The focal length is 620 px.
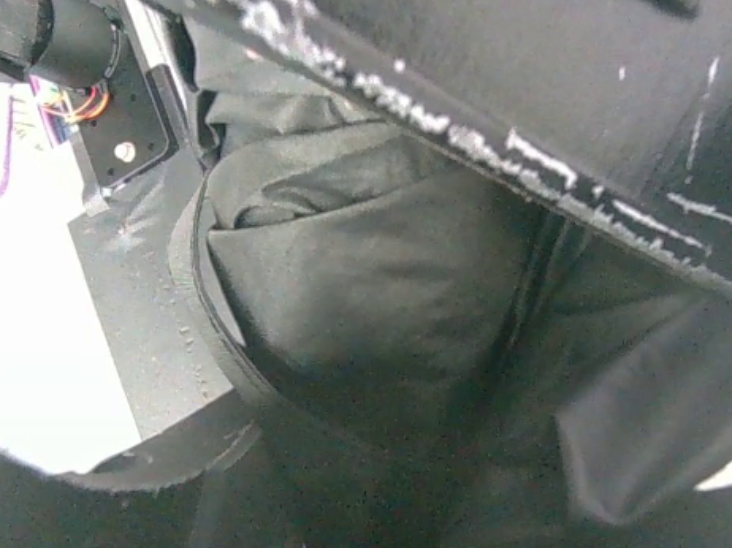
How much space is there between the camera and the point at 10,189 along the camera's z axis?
515 mm

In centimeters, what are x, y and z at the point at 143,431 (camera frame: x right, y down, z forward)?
(-16.3, 11.6, 46.7)

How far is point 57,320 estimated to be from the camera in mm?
497

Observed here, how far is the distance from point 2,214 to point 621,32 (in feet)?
1.832

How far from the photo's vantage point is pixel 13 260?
1.690 feet

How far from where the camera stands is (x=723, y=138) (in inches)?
2.57

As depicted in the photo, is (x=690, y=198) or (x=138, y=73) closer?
(x=690, y=198)

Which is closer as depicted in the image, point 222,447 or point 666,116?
point 666,116

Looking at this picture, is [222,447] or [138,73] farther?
[138,73]

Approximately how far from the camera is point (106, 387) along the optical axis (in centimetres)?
48.0

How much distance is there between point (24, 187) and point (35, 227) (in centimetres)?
3.4

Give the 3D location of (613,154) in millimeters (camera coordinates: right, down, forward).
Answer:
(26, -13, 64)

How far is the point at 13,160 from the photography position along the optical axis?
513 millimetres

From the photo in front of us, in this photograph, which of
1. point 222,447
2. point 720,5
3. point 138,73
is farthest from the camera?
point 138,73

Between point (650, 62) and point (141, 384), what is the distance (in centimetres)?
46.1

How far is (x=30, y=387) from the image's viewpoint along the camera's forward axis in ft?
1.676

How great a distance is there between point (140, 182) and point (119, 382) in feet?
0.489

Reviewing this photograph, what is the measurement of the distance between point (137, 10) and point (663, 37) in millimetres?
471

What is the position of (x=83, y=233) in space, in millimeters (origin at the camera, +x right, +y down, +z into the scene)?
(-214, -31, 485)

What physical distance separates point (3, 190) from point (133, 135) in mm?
139

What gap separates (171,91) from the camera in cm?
44.9

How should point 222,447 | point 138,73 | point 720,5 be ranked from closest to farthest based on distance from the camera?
point 720,5 < point 222,447 < point 138,73

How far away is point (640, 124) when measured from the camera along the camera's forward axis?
0.063 m
